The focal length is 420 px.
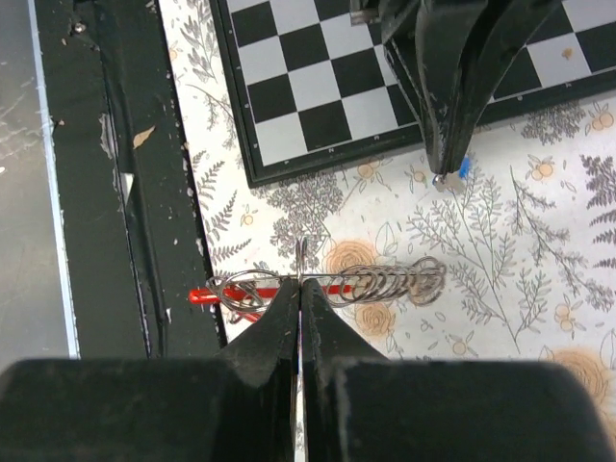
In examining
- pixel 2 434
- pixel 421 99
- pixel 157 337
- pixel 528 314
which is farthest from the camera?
pixel 157 337

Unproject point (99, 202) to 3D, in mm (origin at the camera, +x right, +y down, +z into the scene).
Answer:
(-181, -25, 358)

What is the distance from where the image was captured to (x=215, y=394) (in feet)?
0.104

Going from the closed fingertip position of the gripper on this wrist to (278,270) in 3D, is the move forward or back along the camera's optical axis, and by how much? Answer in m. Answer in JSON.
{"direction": "forward", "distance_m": 0.180}

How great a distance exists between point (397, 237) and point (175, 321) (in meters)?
0.188

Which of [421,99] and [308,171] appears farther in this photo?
[308,171]

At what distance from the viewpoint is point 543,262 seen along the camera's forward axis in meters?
0.304

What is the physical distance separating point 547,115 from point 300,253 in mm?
220

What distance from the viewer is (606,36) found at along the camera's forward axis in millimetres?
308

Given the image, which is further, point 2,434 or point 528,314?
point 528,314

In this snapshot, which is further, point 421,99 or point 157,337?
point 157,337

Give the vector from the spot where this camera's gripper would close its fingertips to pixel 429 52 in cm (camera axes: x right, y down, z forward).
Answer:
(5.1, -9.2, 1.9)

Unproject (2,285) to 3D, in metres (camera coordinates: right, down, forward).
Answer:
(-0.268, 0.048, 0.357)

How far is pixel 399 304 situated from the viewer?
31.2cm

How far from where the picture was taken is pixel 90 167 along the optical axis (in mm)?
365

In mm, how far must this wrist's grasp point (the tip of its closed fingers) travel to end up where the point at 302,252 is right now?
179

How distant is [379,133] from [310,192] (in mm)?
71

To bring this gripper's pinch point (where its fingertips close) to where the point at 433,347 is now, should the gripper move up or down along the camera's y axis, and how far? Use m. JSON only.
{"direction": "down", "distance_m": 0.065}

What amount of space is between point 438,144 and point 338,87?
135 mm

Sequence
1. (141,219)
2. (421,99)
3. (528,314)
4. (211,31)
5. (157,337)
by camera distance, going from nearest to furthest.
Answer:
(421,99), (528,314), (157,337), (141,219), (211,31)

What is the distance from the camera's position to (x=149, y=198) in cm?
35.5

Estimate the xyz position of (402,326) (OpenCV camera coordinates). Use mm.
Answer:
(70, 71, 309)

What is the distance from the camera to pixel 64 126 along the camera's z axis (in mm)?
377

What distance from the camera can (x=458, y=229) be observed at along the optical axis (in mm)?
317

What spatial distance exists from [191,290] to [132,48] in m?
0.235

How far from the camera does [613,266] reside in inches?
11.69

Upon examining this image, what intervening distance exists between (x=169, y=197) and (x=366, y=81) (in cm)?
18.7
